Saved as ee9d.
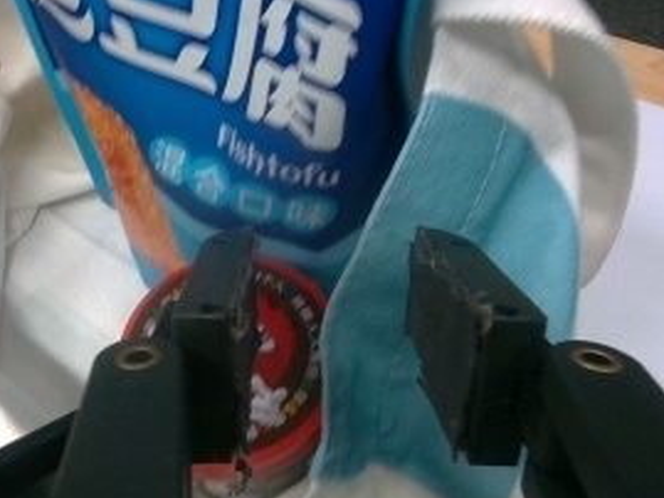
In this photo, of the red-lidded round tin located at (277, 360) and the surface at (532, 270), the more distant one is the red-lidded round tin located at (277, 360).
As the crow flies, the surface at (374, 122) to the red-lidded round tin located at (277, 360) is 6.9cm.
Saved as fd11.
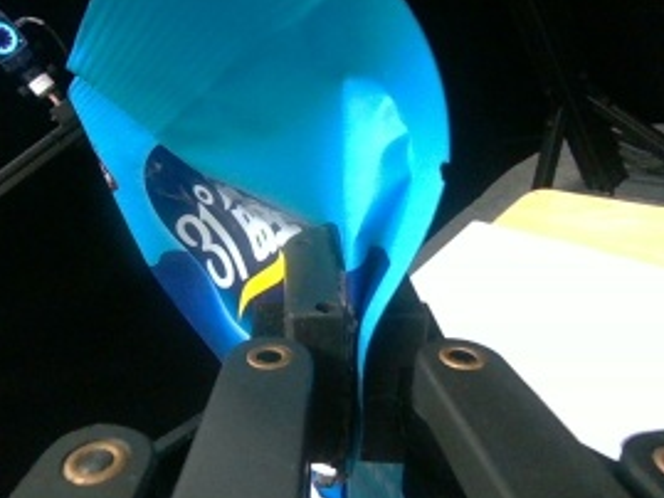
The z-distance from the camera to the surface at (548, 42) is 142.9cm.
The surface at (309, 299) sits 8.5cm from the camera.
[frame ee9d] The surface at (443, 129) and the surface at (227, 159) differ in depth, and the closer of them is the surface at (443, 129).
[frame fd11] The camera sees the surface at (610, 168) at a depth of 160.6cm.
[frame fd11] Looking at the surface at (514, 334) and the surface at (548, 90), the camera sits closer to the surface at (514, 334).
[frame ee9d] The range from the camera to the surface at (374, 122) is 13.3cm.
